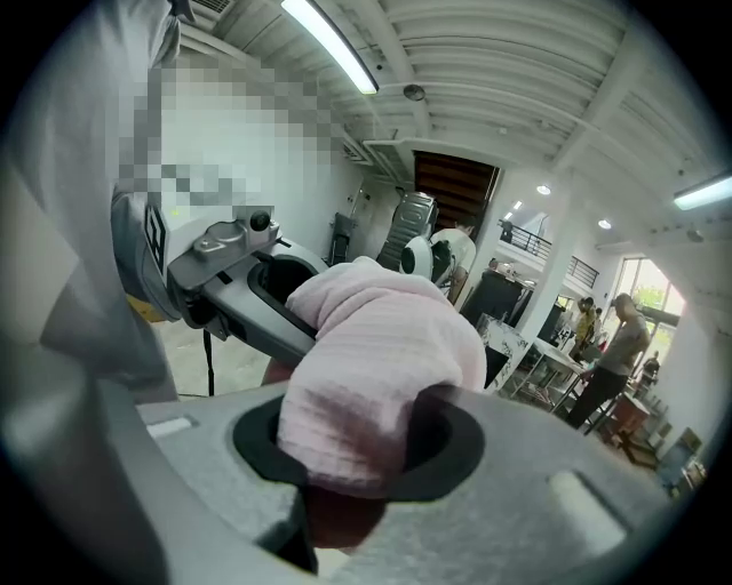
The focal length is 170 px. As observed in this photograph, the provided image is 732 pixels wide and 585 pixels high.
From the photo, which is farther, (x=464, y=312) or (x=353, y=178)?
(x=353, y=178)

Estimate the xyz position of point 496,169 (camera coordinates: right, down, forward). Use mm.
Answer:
(1865, -1644, 1749)

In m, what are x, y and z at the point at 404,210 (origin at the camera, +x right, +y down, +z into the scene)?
(0.613, -1.126, 2.349)

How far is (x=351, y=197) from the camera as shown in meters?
3.550

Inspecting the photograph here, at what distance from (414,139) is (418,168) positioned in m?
0.676

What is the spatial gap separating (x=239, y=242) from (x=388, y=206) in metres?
4.919

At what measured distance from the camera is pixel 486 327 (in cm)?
141.6

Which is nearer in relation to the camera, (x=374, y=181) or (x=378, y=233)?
(x=374, y=181)

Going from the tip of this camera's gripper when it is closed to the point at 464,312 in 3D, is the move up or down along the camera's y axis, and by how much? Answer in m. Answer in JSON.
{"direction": "down", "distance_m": 0.291}

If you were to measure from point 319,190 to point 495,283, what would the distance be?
10.291ft

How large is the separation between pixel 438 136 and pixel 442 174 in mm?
685

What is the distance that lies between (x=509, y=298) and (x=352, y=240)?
3.487 meters

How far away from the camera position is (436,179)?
2.558 meters

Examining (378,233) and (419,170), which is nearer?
(419,170)

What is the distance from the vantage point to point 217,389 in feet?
2.678

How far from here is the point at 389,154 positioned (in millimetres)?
2577

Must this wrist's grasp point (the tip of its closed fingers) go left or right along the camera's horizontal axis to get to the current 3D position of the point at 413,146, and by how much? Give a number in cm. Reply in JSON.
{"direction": "right", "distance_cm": 74.5}

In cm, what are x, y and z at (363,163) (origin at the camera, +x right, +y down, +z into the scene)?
(2.4, -246.3, 299.3)

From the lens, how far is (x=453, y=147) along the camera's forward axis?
1676 millimetres

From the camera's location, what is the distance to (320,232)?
325.9 cm

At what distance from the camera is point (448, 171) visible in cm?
226.5

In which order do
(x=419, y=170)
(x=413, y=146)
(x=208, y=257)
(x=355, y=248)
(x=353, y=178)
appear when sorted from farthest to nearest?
(x=355, y=248)
(x=353, y=178)
(x=419, y=170)
(x=413, y=146)
(x=208, y=257)

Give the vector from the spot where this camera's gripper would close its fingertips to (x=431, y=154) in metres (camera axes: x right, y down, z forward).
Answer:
(1.062, -2.077, 2.025)

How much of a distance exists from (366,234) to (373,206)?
0.791 m

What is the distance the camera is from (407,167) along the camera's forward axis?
2760mm

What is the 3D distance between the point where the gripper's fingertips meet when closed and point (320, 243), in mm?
3518

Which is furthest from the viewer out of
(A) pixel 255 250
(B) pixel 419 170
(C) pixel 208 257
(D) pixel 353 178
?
(D) pixel 353 178
